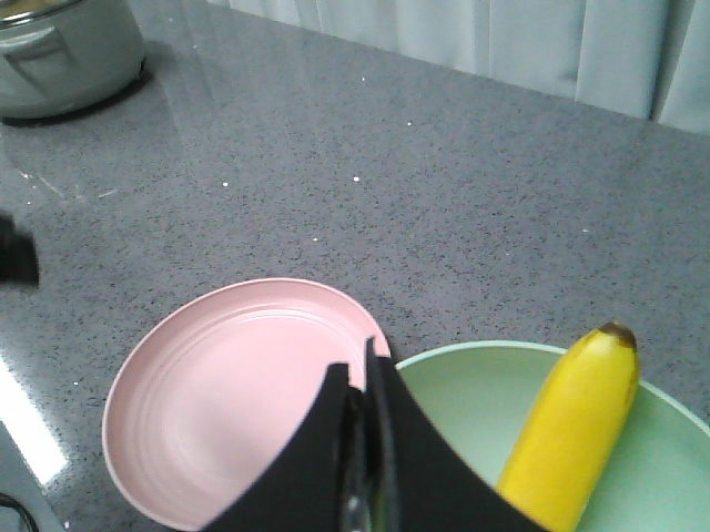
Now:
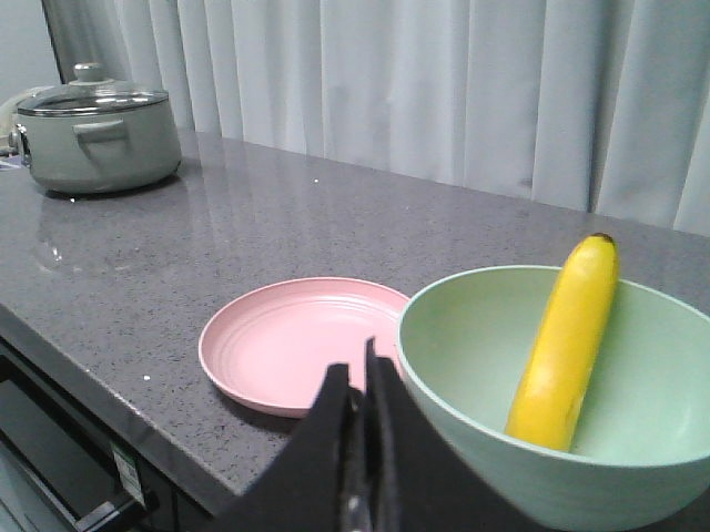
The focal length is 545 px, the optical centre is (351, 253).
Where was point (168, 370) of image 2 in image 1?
[83, 425]
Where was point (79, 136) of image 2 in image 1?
[8, 57]
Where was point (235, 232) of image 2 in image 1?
[196, 176]
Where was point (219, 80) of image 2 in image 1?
out of view
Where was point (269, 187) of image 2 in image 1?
[246, 93]
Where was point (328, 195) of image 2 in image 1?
[315, 104]
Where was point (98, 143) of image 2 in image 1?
[32, 60]
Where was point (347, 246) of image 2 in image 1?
[324, 198]
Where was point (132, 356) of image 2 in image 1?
[49, 398]
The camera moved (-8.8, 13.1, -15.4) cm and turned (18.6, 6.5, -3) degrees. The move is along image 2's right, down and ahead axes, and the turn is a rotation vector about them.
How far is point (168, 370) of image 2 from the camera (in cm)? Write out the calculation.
Match in image 1: (83, 425)
Lens distortion: small
Corrected for the turn = (83, 425) rotated by (-18.6, -6.5, 3) degrees = (-76, 653)
Parallax in y = 653 − 370 = 283 px
Pixels from centre = 653 − 253 = 400 px
Depth = (focal length × move down − pixels from centre × move ahead) / parallax = (545 × 13.1 − 400 × (-15.4)) / 283 = (7139.5 − (-6160)) / 283 = 13299.5 / 283 = 47.0 cm
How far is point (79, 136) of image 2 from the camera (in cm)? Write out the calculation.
Match in image 1: (8, 57)
Lens distortion: small
Corrected for the turn = (8, 57) rotated by (-18.6, -6.5, 3) degrees = (-51, 215)
Parallax in x = -51 − 79 = -130 px
Pixels from centre = -51 − 351 = -402 px
Depth = (focal length × move right − pixels from centre × move ahead) / parallax = (545 × (-8.8) − (-402) × (-15.4)) / (-130) = (-4796 − 6190.8) / (-130) = -10986.8 / (-130) = 84.5 cm
